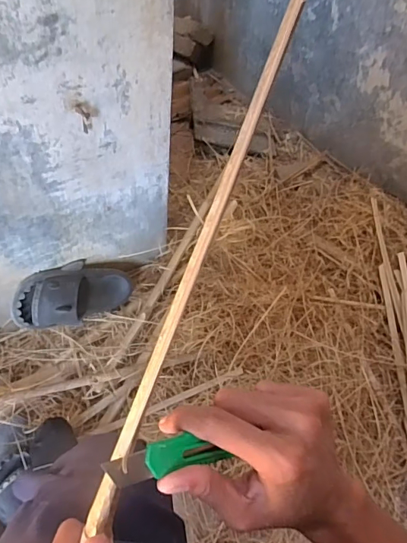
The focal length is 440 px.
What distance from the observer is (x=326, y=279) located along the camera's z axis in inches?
44.85

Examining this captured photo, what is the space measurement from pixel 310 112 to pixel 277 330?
2.636ft

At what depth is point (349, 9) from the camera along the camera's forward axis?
122.8 cm

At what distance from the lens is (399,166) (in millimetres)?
1301

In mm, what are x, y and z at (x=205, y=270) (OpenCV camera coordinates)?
(1, -1, 1116)

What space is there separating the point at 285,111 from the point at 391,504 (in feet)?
3.904

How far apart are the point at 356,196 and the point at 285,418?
43.53 inches

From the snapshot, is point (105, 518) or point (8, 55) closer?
point (105, 518)

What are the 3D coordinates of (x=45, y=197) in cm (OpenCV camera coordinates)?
(-29.6, -13.7, 80.8)

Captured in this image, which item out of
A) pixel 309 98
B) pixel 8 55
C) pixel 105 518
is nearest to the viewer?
pixel 105 518

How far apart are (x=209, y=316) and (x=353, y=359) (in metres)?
0.323

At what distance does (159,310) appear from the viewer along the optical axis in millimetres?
1052

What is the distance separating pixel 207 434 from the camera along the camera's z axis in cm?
27.6

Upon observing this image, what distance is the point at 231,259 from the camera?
108.4 cm

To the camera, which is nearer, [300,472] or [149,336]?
[300,472]

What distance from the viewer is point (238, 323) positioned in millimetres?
1042

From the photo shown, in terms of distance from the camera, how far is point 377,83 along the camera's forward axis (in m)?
1.247

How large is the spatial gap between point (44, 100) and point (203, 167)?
2.590ft

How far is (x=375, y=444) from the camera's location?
35.86 inches

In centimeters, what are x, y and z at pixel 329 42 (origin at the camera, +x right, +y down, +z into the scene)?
(35.7, -65.4, 131.7)

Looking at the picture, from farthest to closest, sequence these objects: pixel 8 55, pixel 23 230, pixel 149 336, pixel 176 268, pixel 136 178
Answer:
pixel 176 268, pixel 149 336, pixel 136 178, pixel 23 230, pixel 8 55

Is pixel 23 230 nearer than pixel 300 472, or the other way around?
pixel 300 472

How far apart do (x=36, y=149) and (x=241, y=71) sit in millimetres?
1156
